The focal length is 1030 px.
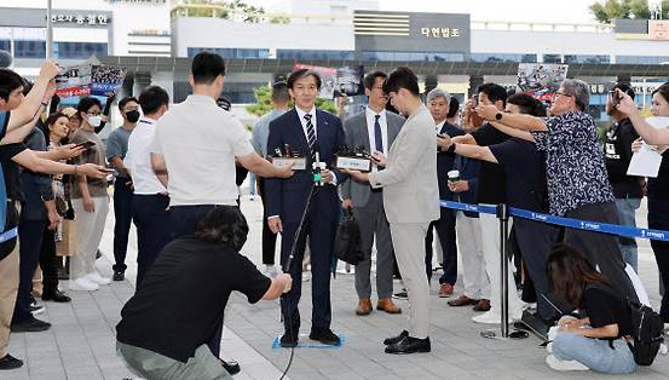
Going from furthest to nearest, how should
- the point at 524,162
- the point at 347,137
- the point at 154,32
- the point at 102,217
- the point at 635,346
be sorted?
the point at 154,32
the point at 102,217
the point at 347,137
the point at 524,162
the point at 635,346

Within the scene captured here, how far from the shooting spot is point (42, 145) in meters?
8.84

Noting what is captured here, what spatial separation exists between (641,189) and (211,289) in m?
5.89

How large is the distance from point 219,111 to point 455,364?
239cm

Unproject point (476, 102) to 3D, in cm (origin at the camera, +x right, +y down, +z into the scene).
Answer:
(147, -91, 1072)

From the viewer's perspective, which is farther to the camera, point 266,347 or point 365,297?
point 365,297

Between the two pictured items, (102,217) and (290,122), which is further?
(102,217)

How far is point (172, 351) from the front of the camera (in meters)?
5.09

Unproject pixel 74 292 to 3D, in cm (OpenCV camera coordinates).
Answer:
(-279, 110, 1098)

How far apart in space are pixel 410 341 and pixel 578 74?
3889cm

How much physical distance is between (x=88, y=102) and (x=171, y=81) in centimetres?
3874

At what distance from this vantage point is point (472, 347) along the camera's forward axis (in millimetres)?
7747

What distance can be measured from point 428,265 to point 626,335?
4175mm

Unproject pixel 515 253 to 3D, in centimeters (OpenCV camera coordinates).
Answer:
(179, 63, 1021)

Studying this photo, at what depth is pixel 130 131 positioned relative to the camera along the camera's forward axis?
465 inches

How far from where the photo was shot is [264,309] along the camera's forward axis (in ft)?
31.5

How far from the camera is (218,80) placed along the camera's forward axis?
6643 mm

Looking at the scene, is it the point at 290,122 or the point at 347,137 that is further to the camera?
the point at 347,137

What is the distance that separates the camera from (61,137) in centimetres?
1075

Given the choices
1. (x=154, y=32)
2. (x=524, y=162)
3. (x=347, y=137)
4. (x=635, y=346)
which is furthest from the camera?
(x=154, y=32)

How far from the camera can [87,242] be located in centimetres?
1123

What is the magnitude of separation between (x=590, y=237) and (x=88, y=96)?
587 centimetres

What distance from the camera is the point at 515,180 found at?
812 centimetres
